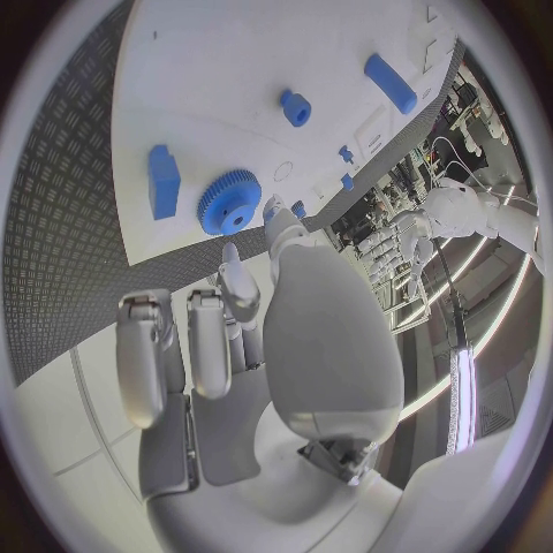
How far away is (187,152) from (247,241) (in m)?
0.224

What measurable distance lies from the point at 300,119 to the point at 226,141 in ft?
0.153

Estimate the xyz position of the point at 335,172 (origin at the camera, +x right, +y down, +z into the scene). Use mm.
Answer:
(111, -144, 233)

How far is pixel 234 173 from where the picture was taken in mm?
109

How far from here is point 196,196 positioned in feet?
0.353

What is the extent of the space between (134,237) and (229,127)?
0.096 meters

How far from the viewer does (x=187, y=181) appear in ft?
0.293

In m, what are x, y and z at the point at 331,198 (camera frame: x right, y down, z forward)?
(0.151, -0.157, 0.360)

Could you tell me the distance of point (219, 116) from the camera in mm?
66

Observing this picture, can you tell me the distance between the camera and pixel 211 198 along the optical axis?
0.348 feet

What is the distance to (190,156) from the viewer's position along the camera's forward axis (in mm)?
75

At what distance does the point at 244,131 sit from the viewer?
0.085m

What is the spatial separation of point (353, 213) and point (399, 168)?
1155 millimetres

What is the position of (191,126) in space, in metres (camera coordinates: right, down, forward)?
(-0.041, -0.063, 0.061)

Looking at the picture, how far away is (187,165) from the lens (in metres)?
0.079

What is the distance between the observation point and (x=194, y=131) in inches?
2.53

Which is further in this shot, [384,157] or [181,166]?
[384,157]

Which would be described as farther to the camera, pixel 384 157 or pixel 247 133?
pixel 384 157

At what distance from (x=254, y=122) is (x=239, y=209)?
5.5 centimetres

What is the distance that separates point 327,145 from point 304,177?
49mm

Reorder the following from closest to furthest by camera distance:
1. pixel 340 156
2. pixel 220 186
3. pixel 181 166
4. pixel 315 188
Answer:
pixel 181 166 < pixel 220 186 < pixel 340 156 < pixel 315 188

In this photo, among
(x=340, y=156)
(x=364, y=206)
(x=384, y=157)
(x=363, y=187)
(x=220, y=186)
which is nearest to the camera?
(x=220, y=186)

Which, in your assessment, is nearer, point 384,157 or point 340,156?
point 340,156
